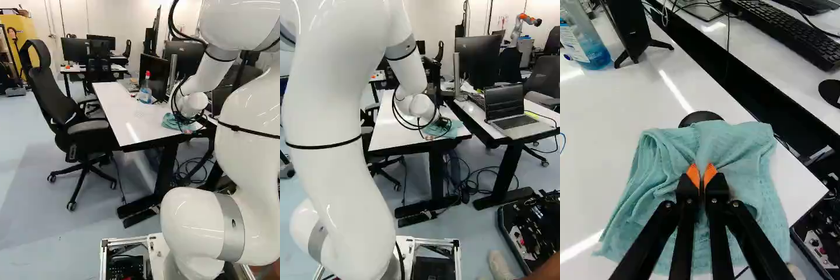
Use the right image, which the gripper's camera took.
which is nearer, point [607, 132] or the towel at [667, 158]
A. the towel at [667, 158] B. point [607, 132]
A
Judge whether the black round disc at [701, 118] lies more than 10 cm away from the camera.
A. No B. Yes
B
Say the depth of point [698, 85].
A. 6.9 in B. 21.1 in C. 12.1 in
C
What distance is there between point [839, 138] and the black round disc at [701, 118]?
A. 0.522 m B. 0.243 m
B
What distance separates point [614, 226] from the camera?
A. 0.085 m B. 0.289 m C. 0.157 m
C
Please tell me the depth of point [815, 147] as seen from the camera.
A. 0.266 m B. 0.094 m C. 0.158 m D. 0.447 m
A
